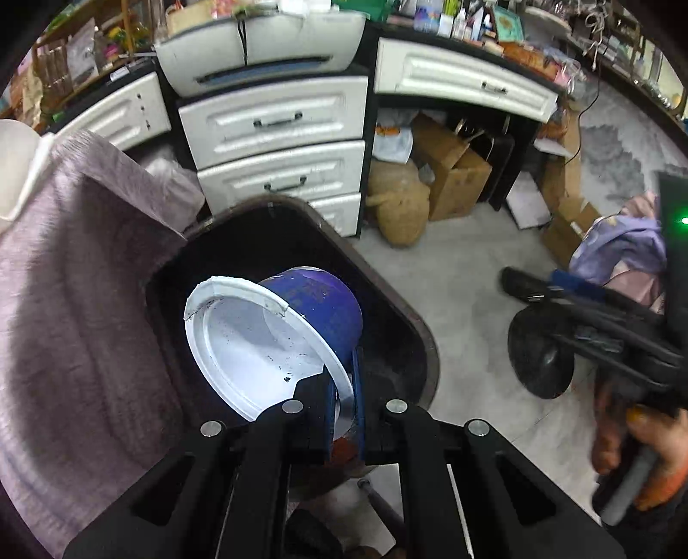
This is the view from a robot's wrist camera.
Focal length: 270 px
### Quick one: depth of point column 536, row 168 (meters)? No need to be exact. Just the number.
1.12

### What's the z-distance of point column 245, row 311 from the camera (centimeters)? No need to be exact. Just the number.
12

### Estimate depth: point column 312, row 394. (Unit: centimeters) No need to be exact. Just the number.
9

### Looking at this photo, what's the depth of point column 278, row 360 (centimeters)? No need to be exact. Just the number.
13

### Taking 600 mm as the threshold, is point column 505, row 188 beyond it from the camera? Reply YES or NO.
YES

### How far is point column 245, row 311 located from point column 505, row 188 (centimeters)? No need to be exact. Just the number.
131

